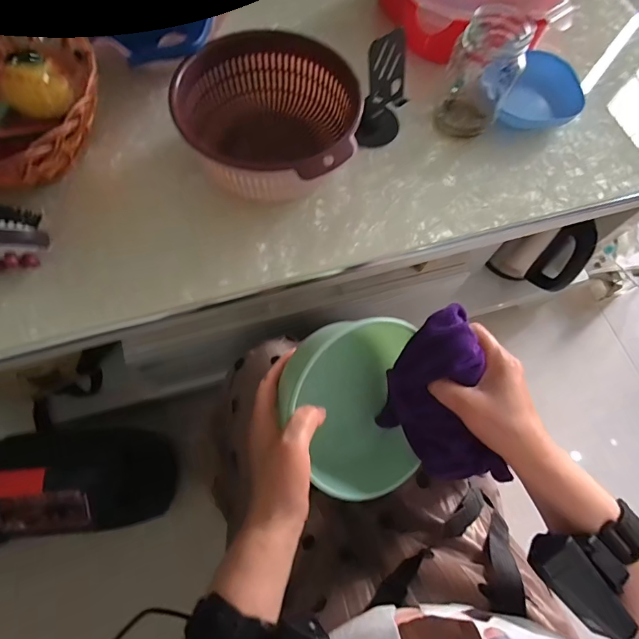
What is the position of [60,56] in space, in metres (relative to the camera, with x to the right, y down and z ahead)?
(-0.297, -0.301, 0.447)

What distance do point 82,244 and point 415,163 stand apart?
42.1cm

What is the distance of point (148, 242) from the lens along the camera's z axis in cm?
45.3

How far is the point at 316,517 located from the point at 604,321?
885mm

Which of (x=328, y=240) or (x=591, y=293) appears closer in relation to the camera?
(x=328, y=240)

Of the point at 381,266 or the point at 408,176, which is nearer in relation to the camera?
the point at 408,176

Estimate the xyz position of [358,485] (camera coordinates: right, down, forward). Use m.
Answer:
(0.042, 0.180, 0.425)

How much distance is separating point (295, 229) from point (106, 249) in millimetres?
217

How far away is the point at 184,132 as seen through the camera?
40.5 centimetres

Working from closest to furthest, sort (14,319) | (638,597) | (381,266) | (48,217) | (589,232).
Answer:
(638,597) < (14,319) < (48,217) < (381,266) < (589,232)

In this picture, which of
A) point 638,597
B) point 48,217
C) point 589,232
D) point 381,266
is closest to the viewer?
point 638,597

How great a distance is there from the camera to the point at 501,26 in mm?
451

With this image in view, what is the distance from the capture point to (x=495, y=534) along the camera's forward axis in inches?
16.08

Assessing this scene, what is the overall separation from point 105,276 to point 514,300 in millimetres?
886

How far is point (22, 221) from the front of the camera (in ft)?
1.277

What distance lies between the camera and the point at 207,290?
1.427 feet

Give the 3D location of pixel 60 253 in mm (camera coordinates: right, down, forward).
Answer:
(-290, -74, 437)

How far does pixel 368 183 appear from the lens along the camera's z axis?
0.494m

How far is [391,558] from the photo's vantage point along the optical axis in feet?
1.224

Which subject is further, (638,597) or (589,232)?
(589,232)

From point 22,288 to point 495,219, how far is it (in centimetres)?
54.8

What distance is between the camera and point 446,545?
1.283 ft

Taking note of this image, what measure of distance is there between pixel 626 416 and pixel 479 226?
0.735 metres
